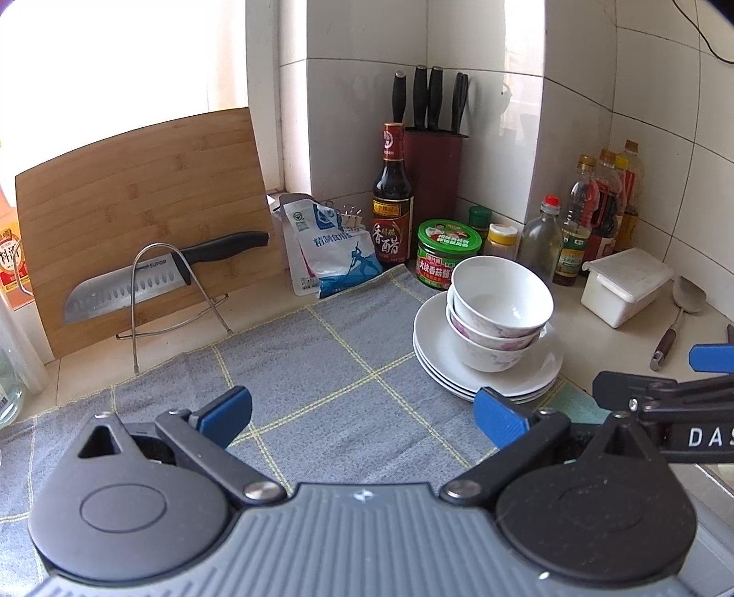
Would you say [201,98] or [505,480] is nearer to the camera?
[505,480]

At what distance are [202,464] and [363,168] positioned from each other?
0.59 m

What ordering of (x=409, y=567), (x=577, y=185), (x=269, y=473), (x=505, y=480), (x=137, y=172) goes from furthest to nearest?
(x=577, y=185), (x=137, y=172), (x=269, y=473), (x=505, y=480), (x=409, y=567)

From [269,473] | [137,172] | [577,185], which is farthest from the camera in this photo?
[577,185]

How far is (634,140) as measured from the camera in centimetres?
54.0

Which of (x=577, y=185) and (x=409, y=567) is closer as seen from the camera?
(x=409, y=567)

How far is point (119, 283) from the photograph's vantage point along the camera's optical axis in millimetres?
343

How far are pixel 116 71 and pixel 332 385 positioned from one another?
0.63m

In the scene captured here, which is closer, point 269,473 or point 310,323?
point 269,473

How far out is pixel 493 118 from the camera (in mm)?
481

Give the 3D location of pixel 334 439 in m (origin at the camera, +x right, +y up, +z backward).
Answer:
(-0.029, -0.129, -0.316)

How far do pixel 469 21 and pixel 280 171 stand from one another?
457 millimetres

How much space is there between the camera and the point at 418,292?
1.737 feet

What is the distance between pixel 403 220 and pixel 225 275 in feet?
0.93

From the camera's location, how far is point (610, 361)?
0.40 metres

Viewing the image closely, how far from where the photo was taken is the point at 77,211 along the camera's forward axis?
30.2 cm

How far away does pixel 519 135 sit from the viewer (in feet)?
1.49

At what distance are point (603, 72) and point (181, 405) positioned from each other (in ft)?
3.06

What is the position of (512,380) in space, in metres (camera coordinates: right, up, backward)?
(0.163, -0.080, -0.348)

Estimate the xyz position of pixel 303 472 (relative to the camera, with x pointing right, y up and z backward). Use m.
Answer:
(-0.056, -0.151, -0.284)

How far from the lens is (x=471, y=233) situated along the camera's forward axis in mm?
536

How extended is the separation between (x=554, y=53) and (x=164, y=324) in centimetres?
73.7

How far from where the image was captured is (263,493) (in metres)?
0.06
